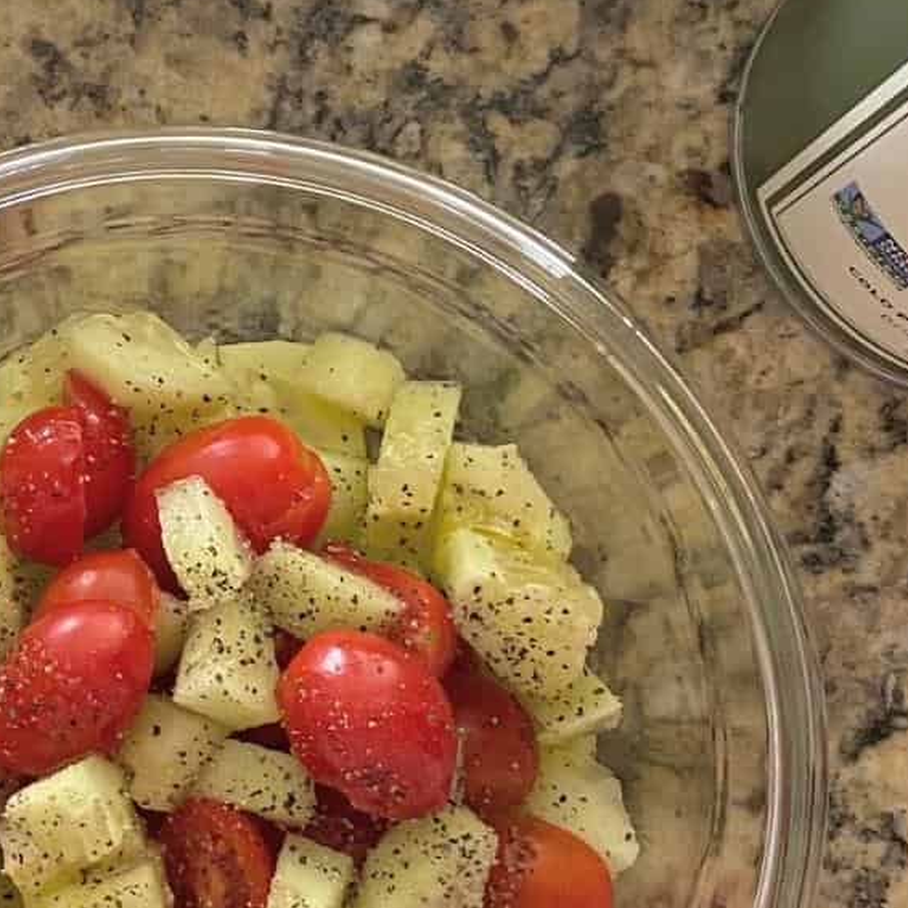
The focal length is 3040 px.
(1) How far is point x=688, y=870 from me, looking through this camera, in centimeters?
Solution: 45 cm.
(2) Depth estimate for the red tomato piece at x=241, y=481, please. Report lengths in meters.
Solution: 0.42 m.
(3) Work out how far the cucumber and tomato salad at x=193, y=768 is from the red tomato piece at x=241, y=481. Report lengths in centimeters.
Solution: 4 cm.
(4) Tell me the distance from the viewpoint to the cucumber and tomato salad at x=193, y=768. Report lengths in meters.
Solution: 0.43 m.
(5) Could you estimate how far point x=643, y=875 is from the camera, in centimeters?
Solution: 46 cm.
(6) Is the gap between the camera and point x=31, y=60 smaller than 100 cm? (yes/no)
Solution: Yes.
